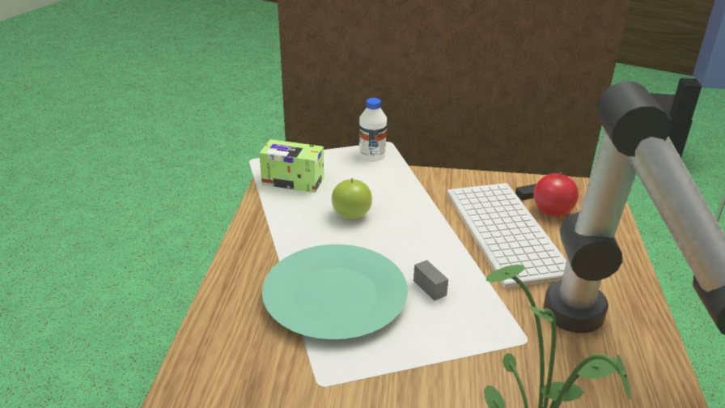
[request] the point at x=243, y=186 or the keyboard at x=508, y=233 nearer to camera
[reply] The keyboard at x=508, y=233.
[request] Could you check if the point at x=445, y=287 is closer to the camera than 72 inches? Return a boolean.
[reply] True
[request] Range to the point at x=557, y=297? [inches] Round it. Say it as you would aloud.
[reply] Forty-two inches.
[request] I'd like to know the distance between the keyboard at x=508, y=233 and the box at x=292, y=165. [inches] Round it. Say it as you would aloud.
[reply] Seventeen inches.
[request] Compute the depth of the box at x=292, y=165 in camera coordinates. [inches] Round it. Say it as you would aloud.
[reply] Fifty-three inches.
